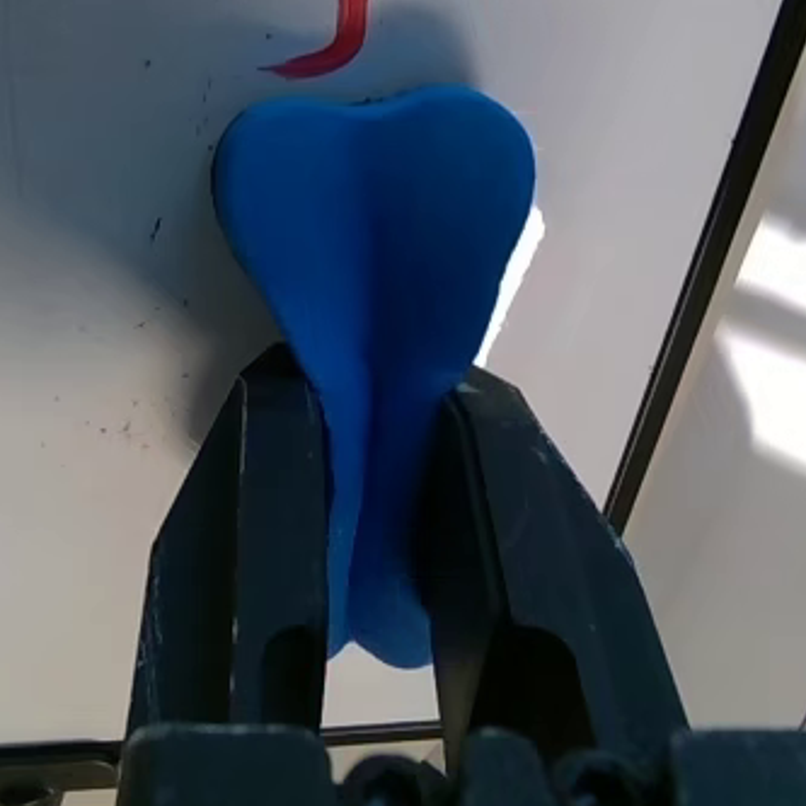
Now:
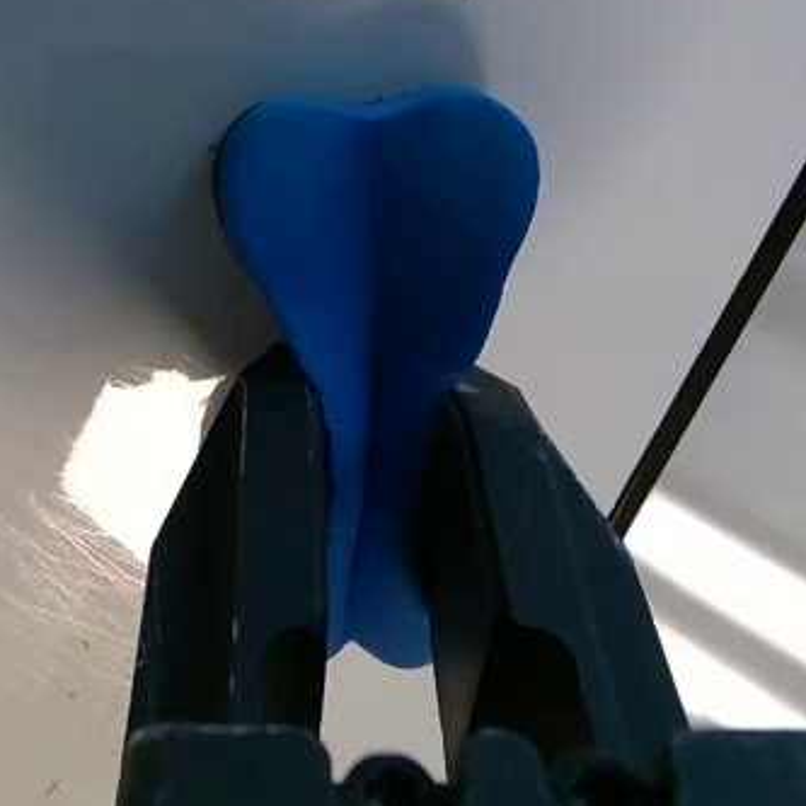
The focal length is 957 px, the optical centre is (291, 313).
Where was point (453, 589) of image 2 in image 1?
on the gripper
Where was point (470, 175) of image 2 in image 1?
moved
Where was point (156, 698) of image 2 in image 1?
on the gripper
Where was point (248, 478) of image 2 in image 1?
on the gripper
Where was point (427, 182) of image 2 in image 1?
moved
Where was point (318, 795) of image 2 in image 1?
on the gripper
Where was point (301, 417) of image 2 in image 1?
on the gripper
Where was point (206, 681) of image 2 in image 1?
on the gripper
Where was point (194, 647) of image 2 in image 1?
on the gripper
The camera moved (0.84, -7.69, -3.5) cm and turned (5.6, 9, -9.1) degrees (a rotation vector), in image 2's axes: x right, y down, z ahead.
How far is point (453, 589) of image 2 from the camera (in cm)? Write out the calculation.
Match in image 1: it moves with the camera, so can't triangulate
Estimated depth ~ 9.6 cm
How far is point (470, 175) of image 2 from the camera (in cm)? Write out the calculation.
Match in image 1: it moved, so can't triangulate
Estimated depth ~ 10.4 cm
